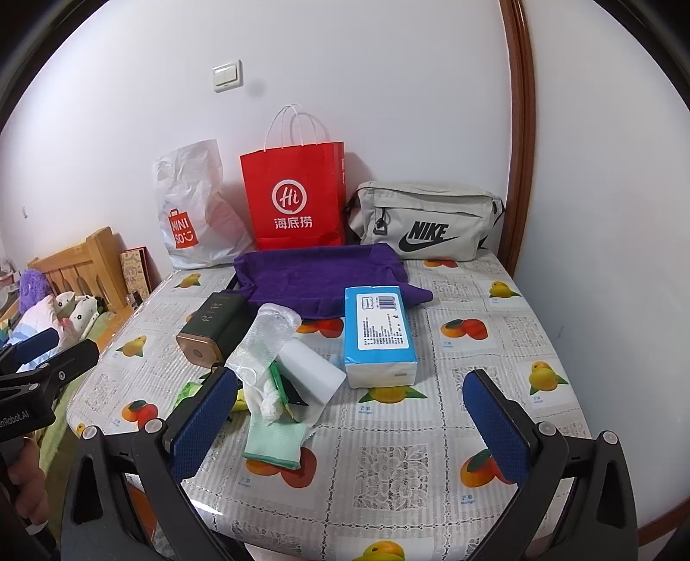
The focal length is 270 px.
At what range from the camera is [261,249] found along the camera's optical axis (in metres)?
0.678

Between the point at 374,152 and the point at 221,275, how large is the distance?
1.664ft

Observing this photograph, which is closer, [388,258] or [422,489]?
[422,489]

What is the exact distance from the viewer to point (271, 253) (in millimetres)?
616

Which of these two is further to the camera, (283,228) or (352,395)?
(283,228)

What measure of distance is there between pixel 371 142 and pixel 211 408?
2.286 feet

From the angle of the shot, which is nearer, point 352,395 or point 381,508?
point 381,508

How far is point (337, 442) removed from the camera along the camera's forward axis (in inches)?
10.91

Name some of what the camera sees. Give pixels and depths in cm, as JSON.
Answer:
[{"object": "purple towel", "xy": [319, 276], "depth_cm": 57.3}, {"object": "white roll", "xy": [312, 371], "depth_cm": 29.7}, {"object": "blue tissue pack", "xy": [379, 328], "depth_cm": 35.3}, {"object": "white plastic bag", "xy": [189, 207], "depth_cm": 51.9}, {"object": "red paper bag", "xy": [297, 203], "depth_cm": 59.0}, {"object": "grey pouch", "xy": [427, 225], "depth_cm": 57.7}]

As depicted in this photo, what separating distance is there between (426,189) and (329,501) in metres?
0.621

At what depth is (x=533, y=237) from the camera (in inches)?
23.88

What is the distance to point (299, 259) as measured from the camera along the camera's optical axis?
2.038 ft

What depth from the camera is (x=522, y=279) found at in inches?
26.86

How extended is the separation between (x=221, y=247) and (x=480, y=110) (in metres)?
0.780

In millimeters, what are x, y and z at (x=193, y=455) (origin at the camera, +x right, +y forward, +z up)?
(-52, 65, -54)

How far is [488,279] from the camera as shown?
0.550m

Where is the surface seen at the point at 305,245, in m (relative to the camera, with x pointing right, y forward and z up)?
(-0.111, 0.651, 0.120)

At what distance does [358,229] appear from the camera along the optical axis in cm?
64.3
